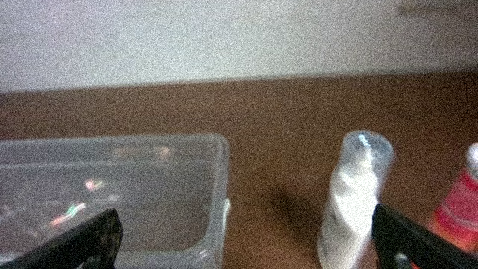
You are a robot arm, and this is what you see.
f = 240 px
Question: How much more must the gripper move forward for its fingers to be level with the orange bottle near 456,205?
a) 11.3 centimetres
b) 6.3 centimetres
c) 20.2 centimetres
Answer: b)

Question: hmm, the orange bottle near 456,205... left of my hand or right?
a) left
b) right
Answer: b)

